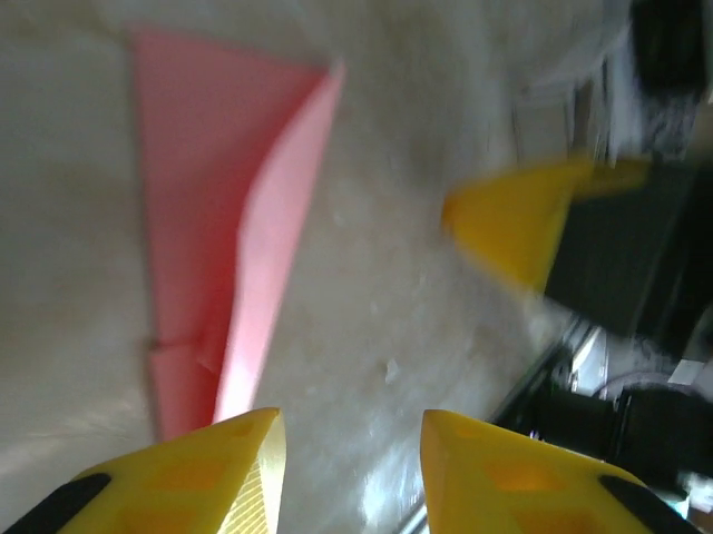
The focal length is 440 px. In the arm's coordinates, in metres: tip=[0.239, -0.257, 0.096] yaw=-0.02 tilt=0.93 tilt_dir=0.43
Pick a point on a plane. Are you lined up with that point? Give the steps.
Plane: at (212, 245)
Where the gripper would land if lowered straight down: (162, 356)
Gap right in the image ≈ 0.019 m
Gap up in the image ≈ 0.037 m
Image right, in the arm's axes = (cos(yaw), sin(yaw)) = (cos(-0.02), sin(-0.02)) = (1.000, -0.020)
Image up, in the arm's axes = (-sin(yaw), cos(yaw)) = (0.020, 1.000)
Move = gap right · image right + gap up · image up = 0.019 · (1.000, -0.020) + 0.037 · (0.020, 1.000) = (0.020, 0.037) m
Target = tip + move = (0.239, -0.257) + (0.020, 0.037) = (0.259, -0.220) m
Distance to move = √(0.020² + 0.037²) = 0.042 m
Lined up (within 0.02 m)? 0.042 ≥ 0.02, so no
